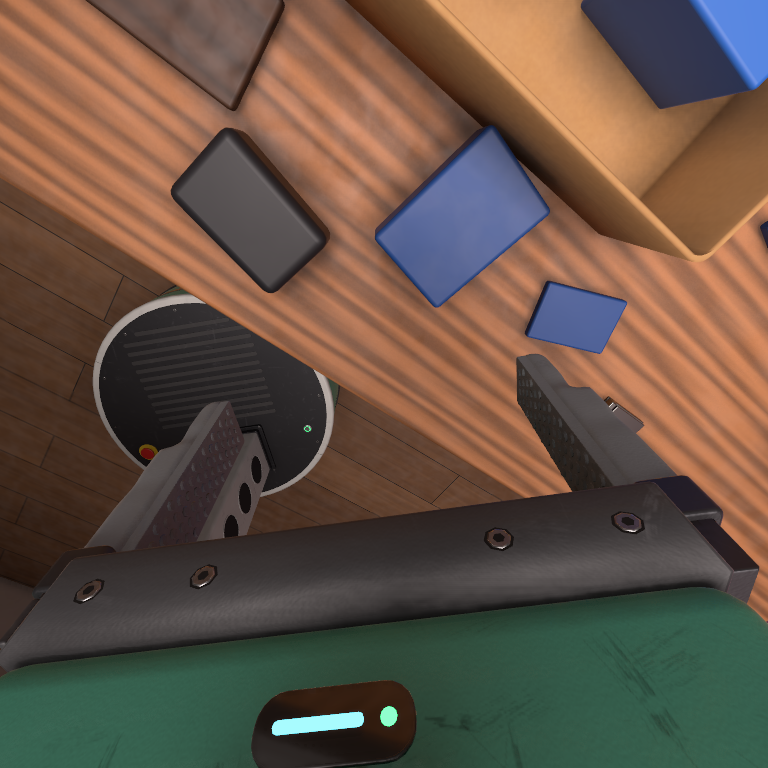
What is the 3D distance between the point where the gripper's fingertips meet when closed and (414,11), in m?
0.245

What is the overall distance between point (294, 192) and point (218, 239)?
0.079 m

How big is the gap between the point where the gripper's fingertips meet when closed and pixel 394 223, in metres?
0.245

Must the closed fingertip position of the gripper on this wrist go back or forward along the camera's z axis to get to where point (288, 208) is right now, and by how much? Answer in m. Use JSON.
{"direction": "forward", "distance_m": 0.190}

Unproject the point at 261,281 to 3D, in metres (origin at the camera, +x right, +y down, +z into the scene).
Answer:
(-0.112, -0.094, 0.383)

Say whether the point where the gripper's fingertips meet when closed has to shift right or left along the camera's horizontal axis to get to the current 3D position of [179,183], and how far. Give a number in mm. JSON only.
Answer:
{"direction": "left", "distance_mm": 166}

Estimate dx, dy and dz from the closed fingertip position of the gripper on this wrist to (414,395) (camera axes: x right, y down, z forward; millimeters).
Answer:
(40, 7, 332)

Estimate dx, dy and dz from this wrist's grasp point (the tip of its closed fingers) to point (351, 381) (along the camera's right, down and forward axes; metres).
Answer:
(-0.034, -0.009, 0.322)

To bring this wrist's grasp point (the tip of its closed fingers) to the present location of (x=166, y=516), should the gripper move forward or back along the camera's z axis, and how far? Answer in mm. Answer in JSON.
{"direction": "back", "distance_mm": 52}

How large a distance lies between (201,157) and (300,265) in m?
0.112

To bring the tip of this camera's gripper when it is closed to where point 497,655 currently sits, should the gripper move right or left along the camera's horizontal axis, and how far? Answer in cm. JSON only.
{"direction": "right", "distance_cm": 1.8}

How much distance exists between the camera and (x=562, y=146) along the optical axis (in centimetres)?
27.1

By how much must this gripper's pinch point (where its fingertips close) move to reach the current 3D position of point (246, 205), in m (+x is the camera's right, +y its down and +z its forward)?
(-0.112, -0.157, 0.188)

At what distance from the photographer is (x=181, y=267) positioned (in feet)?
1.392

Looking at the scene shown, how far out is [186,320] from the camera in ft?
3.006

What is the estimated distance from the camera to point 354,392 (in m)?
0.495

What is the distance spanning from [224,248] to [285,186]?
0.076m

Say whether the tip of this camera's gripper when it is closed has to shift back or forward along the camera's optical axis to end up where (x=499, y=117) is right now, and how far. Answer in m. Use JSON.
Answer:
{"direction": "forward", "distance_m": 0.146}

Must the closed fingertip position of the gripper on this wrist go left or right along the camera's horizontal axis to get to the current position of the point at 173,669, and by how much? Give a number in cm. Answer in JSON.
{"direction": "left", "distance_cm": 2.5}

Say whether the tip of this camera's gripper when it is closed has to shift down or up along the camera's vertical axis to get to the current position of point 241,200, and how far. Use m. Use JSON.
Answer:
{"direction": "up", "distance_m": 0.161}
